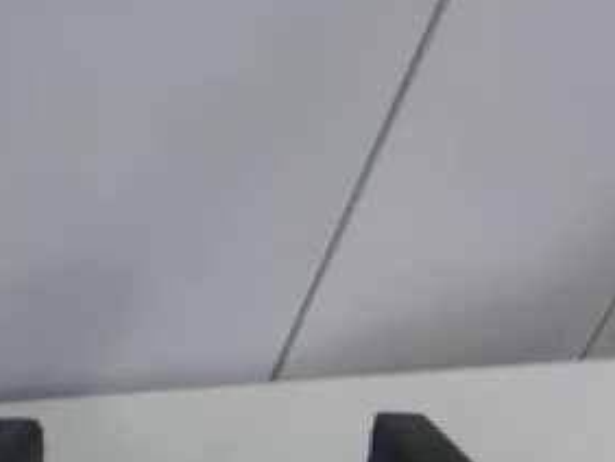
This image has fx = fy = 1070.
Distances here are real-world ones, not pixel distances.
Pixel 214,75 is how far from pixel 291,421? around 8.9 inches
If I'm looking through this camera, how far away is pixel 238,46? around 19.2 inches
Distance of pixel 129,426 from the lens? around 22.2 inches
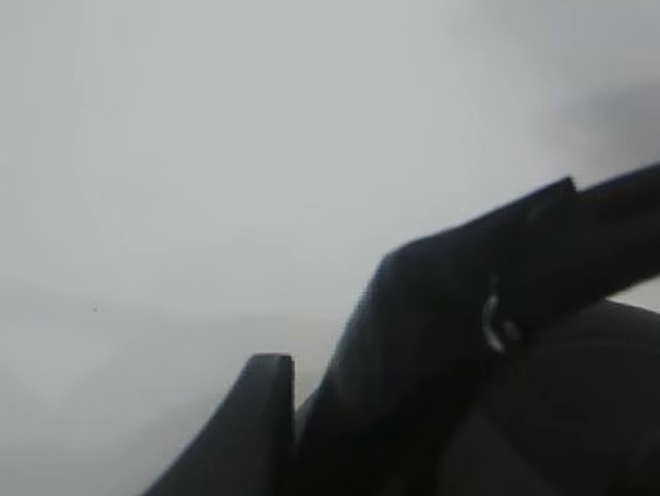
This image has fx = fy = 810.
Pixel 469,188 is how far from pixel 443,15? around 4.5 inches
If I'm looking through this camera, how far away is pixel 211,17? around 14.5 inches
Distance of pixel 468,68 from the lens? around 14.0 inches
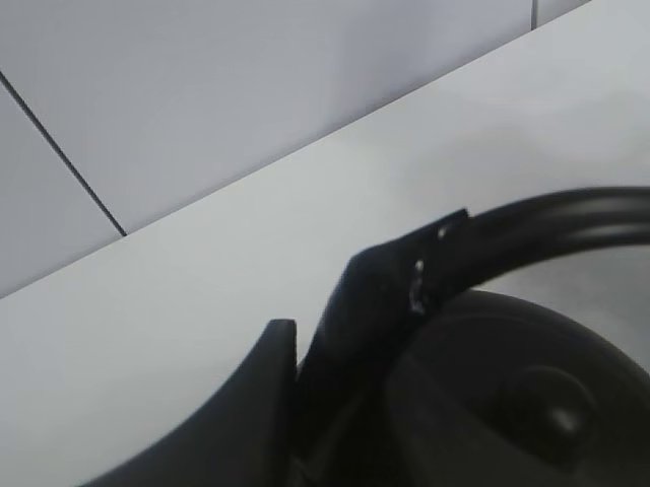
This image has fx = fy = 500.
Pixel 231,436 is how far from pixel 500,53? around 18.1 inches
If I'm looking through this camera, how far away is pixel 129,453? around 11.0 inches
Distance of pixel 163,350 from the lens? around 12.6 inches
